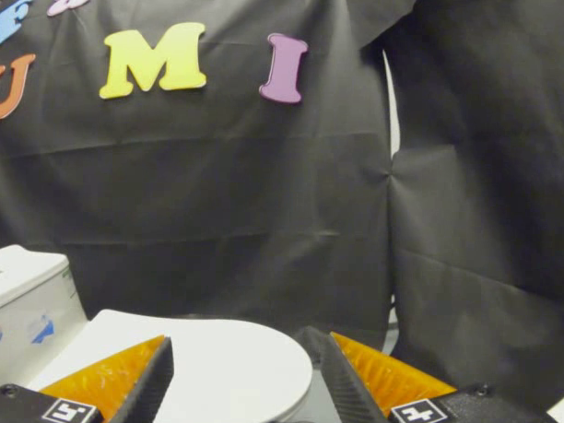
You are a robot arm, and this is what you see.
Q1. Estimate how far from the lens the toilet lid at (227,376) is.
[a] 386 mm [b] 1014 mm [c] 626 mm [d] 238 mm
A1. [a] 386 mm

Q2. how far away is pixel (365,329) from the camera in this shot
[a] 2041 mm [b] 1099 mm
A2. [b] 1099 mm

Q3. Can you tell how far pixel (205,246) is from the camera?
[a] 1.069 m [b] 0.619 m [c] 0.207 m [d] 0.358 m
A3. [a] 1.069 m

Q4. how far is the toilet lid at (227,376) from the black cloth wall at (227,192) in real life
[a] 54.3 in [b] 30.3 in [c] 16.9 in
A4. [b] 30.3 in

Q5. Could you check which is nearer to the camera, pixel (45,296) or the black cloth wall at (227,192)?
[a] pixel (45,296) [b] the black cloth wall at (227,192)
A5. [a] pixel (45,296)

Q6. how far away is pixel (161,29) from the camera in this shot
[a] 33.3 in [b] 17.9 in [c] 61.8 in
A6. [a] 33.3 in

